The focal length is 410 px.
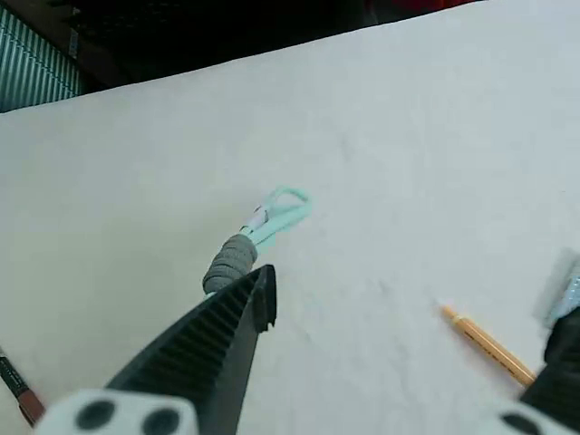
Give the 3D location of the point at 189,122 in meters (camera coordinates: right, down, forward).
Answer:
(-0.098, -0.087, 0.373)

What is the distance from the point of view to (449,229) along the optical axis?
1.035 feet

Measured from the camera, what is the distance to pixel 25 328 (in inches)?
13.37

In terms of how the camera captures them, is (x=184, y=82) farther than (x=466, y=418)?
Yes

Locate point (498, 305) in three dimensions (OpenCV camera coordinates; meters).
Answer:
(0.146, 0.064, 0.299)

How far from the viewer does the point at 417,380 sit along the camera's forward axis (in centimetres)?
29.4

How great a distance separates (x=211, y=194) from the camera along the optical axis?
35.0 centimetres

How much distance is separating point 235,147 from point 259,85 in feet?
0.209

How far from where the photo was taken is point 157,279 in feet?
1.100

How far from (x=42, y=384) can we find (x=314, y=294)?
0.229m

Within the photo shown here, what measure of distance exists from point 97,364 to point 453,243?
0.961ft

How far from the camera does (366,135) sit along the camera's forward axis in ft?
1.131

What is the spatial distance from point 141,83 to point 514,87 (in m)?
0.334

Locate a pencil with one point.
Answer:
(489,344)

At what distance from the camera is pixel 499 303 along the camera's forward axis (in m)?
0.300

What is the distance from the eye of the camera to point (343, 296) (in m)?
0.312
